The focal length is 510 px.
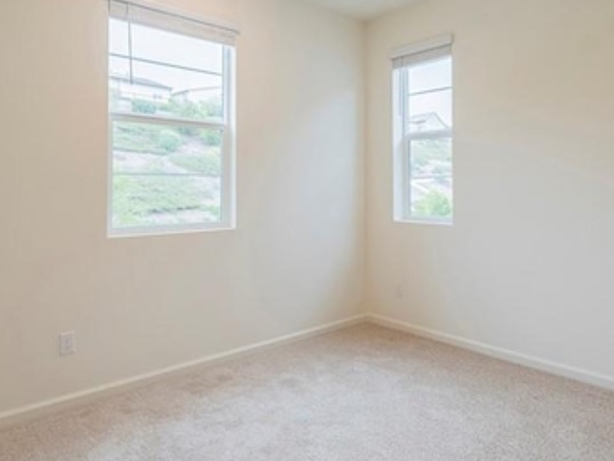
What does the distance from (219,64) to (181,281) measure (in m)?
1.41

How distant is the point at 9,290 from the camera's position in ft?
8.12

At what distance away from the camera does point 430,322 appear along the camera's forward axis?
12.6ft

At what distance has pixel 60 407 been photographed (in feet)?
8.77

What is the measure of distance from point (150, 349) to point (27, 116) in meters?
1.44

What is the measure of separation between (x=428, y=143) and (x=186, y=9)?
6.52 ft

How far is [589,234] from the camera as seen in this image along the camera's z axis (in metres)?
2.93

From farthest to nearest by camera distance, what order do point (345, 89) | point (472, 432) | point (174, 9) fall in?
point (345, 89) > point (174, 9) > point (472, 432)

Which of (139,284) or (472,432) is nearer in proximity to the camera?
(472,432)

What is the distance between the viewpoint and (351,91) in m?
4.01

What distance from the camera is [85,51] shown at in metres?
2.60

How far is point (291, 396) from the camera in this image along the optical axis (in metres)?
2.84

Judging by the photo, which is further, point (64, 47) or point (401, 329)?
point (401, 329)

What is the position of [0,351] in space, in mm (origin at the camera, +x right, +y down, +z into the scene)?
(-1451, 560, 2475)

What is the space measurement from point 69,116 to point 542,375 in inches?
121

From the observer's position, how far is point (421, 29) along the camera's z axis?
3.67 m

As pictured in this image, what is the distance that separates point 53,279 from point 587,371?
3.00 metres

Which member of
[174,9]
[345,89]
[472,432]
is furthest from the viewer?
[345,89]

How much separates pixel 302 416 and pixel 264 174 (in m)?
1.59

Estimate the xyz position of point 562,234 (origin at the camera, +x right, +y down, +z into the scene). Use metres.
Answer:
(1.54, 0.01, 3.05)

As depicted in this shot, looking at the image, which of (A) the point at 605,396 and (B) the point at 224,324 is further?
(B) the point at 224,324

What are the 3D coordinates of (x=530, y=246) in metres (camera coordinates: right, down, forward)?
(1.41, 0.09, 3.21)

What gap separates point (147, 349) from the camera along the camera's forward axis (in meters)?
2.99
